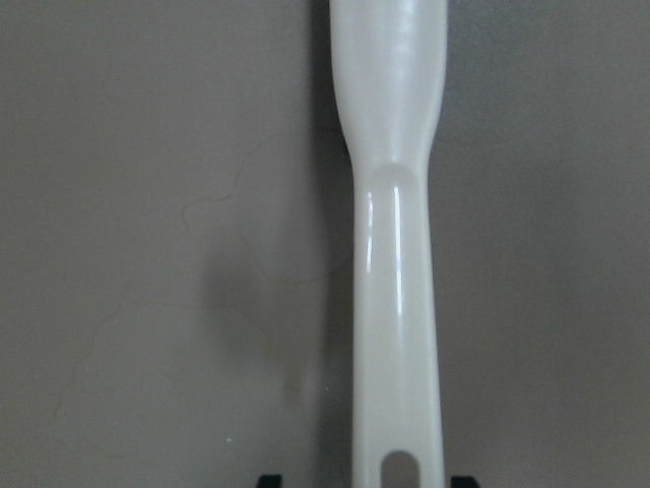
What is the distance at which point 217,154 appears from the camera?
0.209 metres

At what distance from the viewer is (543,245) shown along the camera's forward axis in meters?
0.204

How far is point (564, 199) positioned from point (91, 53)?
21.9cm

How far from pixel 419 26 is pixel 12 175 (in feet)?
0.613

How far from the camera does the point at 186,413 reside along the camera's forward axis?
0.688ft

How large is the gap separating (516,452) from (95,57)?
256 millimetres

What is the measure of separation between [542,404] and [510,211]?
0.278 feet

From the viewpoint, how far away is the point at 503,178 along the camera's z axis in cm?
20.5

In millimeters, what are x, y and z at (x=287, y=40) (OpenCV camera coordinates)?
(-17, -89, 208)

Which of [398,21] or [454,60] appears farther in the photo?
[454,60]

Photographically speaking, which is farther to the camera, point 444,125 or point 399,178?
point 444,125

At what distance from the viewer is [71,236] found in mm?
212

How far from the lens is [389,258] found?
0.142m

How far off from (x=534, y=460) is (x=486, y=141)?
0.140 m

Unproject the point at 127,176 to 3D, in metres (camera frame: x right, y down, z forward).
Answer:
(-0.089, -0.030, 0.211)

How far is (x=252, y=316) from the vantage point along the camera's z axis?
0.209 metres

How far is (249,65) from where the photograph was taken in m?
0.209

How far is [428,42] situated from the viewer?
15.6 centimetres

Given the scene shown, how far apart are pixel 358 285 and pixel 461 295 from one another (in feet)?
0.267

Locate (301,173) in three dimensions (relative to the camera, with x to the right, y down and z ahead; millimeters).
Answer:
(-11, -31, 208)

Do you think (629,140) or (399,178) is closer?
(399,178)
